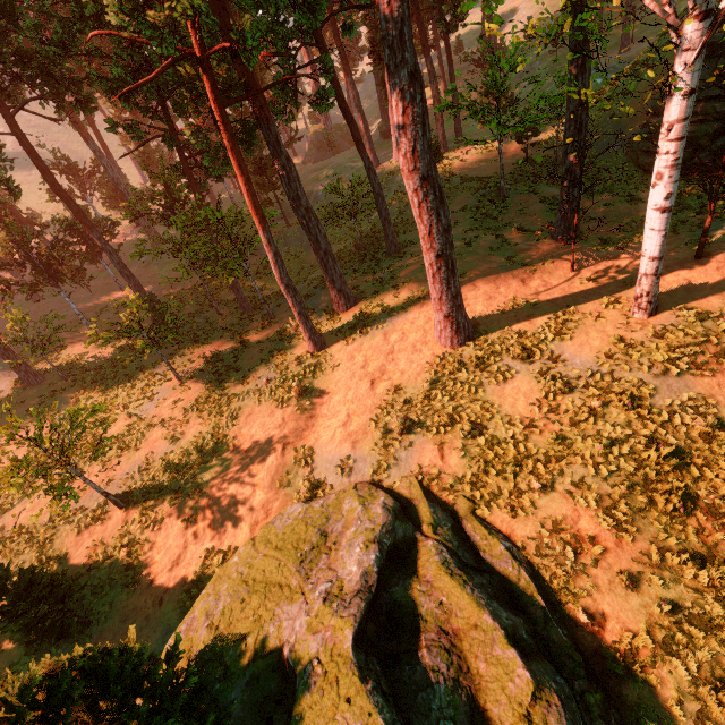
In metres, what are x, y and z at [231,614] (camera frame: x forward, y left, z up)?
(8.04, 2.90, -5.59)

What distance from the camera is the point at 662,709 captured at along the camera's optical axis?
19.6ft

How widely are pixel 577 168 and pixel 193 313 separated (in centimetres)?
2665

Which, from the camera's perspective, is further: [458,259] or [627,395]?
[458,259]

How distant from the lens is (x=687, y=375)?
1047 centimetres

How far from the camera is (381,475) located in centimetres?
1160

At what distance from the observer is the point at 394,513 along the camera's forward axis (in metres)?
9.22

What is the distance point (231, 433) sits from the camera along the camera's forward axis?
15562 mm

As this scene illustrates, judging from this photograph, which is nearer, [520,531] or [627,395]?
[520,531]

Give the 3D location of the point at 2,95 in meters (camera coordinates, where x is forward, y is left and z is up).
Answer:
(22.23, 22.06, 16.36)

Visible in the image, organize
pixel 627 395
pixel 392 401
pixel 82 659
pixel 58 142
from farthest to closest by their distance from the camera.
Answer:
pixel 58 142 > pixel 392 401 > pixel 627 395 > pixel 82 659

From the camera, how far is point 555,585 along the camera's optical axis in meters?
7.77

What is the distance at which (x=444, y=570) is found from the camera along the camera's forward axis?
752 centimetres

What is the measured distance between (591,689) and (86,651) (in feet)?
27.3

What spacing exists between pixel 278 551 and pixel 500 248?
56.4ft

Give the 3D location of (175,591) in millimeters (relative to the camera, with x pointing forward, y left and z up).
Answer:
(11492, 5944, -7272)

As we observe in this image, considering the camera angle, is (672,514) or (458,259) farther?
(458,259)

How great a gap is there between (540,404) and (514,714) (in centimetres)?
805

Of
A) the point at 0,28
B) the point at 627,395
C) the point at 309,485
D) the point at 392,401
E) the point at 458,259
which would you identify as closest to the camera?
the point at 627,395

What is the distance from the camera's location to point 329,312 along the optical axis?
20.2 m

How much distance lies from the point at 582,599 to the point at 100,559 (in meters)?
15.3

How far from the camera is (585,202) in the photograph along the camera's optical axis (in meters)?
20.1

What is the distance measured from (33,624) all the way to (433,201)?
16.8 m
